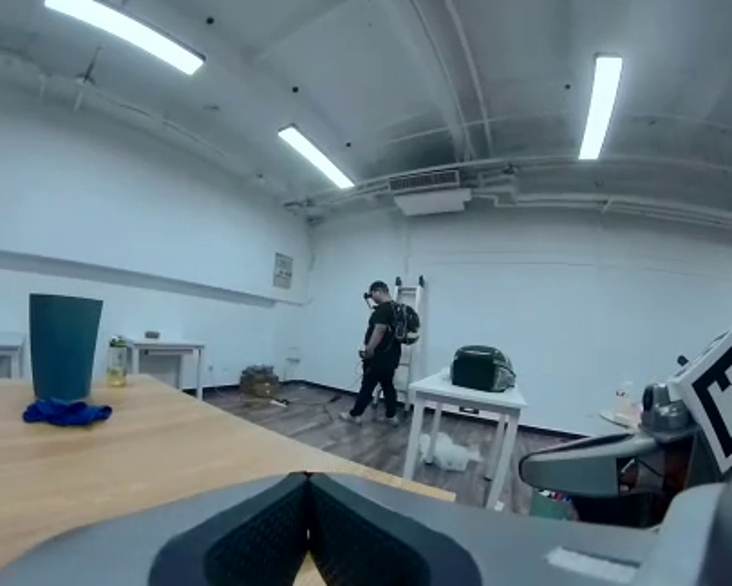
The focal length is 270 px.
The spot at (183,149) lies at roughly 9.0 ft from the camera.
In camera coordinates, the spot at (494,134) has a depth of 10.5 ft.
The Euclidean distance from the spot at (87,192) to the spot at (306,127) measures 8.0 ft.
